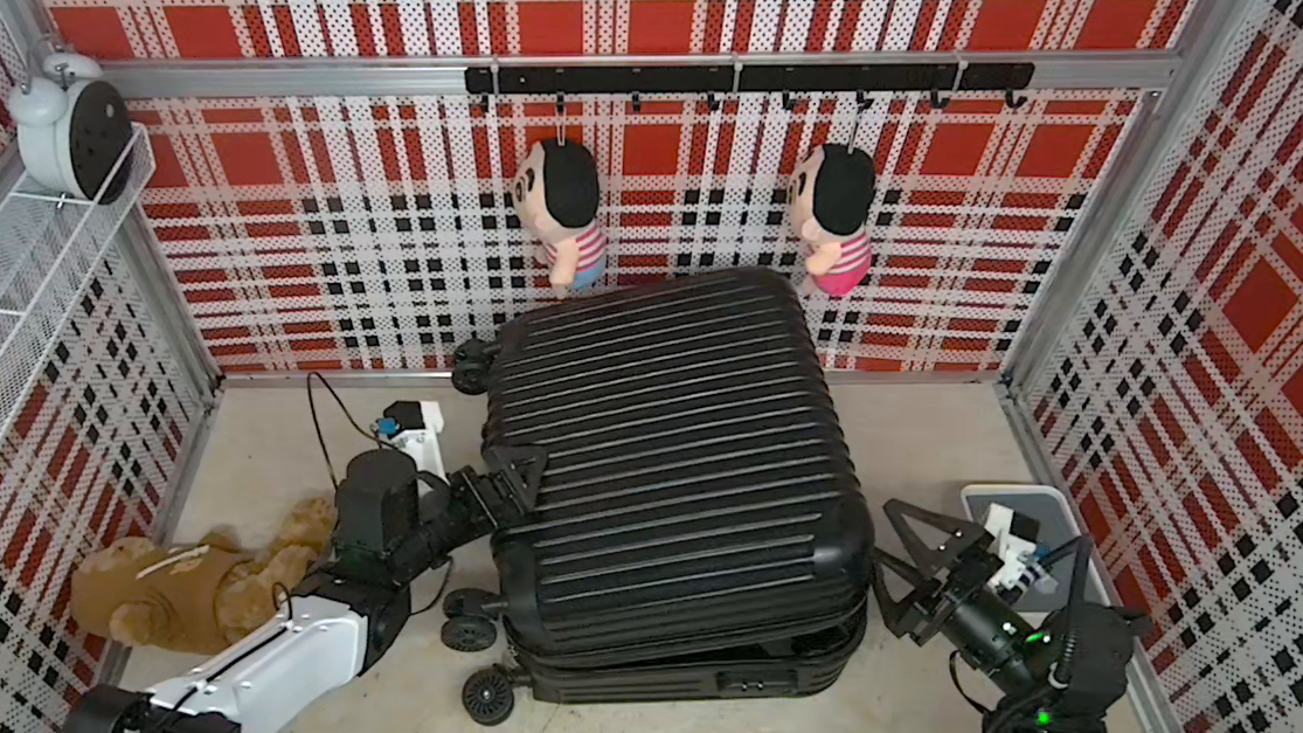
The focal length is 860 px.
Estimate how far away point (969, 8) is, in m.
0.885
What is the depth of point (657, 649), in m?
0.785
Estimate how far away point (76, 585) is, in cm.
93.7
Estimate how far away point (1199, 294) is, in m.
0.923
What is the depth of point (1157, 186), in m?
0.989
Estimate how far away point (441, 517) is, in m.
0.769
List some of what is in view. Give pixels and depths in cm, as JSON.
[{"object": "white alarm clock", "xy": [76, 133], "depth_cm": 80.3}]
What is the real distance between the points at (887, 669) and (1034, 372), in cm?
55.2
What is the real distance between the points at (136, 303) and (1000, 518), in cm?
104.5
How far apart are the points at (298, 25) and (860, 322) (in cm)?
82.1
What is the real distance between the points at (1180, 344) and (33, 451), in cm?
124.4
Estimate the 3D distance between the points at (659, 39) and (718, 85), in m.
0.081
